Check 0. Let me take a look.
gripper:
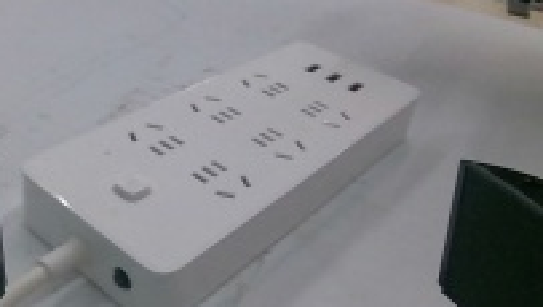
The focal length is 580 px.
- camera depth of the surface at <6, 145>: 28.2 centimetres.
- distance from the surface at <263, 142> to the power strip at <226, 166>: 2.8 centimetres.
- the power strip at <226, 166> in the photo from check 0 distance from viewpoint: 25.3 centimetres.
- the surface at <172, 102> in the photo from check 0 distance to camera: 28.9 centimetres.
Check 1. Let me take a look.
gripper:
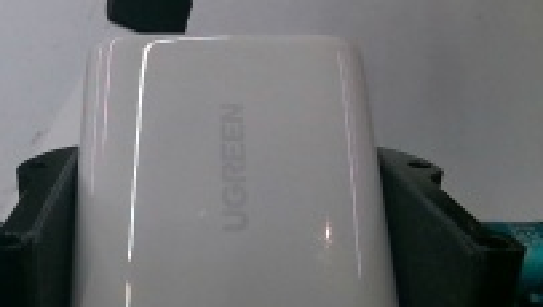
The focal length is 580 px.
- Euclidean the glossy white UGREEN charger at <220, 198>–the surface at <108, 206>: 1.7 centimetres.
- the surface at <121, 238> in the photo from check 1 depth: 8.4 centimetres.
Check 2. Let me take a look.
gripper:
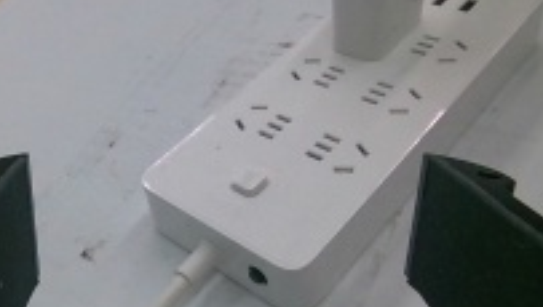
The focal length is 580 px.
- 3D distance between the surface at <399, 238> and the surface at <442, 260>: 14.7 centimetres.
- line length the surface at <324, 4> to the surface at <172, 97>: 12.5 centimetres.
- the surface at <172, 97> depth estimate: 33.7 centimetres.
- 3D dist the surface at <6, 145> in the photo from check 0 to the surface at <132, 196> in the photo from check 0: 10.4 centimetres.
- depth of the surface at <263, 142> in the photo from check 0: 27.3 centimetres.
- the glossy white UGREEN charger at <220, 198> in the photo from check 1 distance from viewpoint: 8.8 centimetres.
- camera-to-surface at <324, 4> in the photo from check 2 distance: 39.4 centimetres.
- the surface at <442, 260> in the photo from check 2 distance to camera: 10.5 centimetres.
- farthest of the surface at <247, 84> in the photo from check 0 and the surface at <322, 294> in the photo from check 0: The surface at <247, 84> in the photo from check 0.
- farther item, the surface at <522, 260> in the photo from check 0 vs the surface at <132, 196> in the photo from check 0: The surface at <132, 196> in the photo from check 0.
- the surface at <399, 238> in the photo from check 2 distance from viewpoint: 25.0 centimetres.
